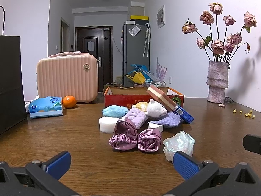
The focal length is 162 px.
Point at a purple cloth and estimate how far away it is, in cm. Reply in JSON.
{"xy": [168, 119], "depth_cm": 45.3}
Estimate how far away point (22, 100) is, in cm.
53.7
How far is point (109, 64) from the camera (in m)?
4.92
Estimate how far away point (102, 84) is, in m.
5.11
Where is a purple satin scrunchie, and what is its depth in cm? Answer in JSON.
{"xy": [134, 138], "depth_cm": 36.2}
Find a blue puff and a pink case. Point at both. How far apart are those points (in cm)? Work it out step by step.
Blue puff: at (114, 110), depth ≈ 48.6 cm
Pink case: at (67, 75), depth ≈ 72.2 cm
Difference across the image ≈ 28.9 cm
Depth difference = 72.2 - 48.6 = 23.6 cm
Total distance = √(difference across the image² + depth difference²) = √(28.9² + 23.6²) = 37.3 cm
